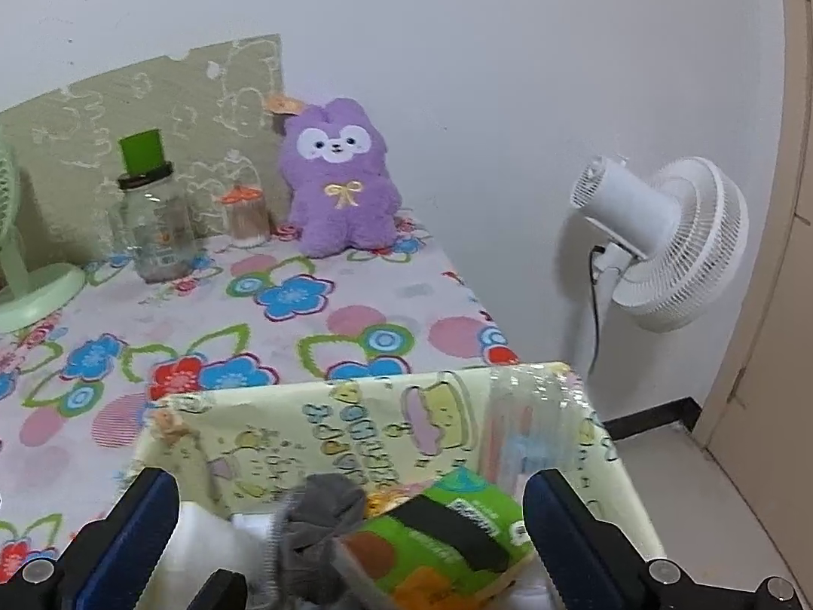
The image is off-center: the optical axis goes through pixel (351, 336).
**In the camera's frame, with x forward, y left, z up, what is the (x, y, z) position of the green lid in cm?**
(46.7, 24.2, 23.2)

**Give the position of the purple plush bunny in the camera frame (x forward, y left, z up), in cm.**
(53.0, 1.8, 23.3)

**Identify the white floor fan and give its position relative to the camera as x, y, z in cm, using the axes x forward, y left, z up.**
(52.5, -46.7, 17.3)

